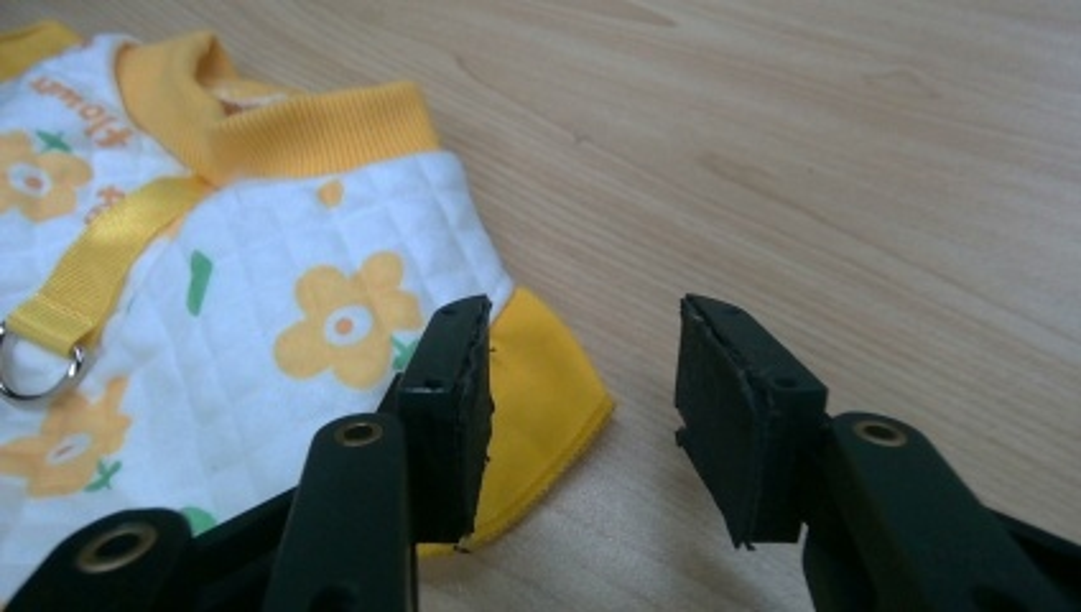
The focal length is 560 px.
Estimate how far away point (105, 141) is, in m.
0.149
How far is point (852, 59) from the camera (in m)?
0.171
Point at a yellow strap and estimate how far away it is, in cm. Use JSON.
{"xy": [57, 320], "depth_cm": 12.6}
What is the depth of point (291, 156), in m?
0.129
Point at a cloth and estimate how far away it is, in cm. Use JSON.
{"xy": [284, 294], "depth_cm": 11.2}
